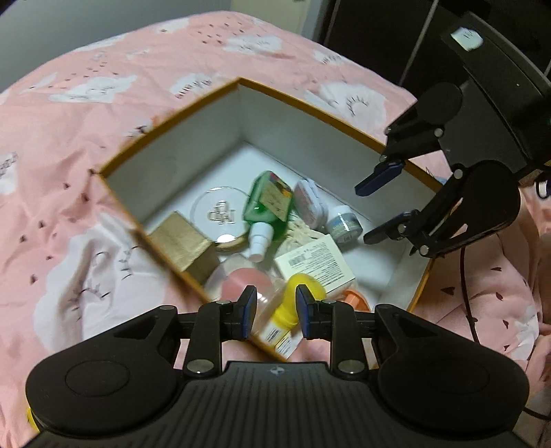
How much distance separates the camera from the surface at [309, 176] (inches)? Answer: Its depth is about 14 in.
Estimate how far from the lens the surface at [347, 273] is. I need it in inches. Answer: About 10 in.
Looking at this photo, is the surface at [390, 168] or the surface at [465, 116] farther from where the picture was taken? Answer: The surface at [390, 168] sits farther back.
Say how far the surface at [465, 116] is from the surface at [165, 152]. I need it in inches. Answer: ~12 in
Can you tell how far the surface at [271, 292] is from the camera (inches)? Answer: That's 9 in.
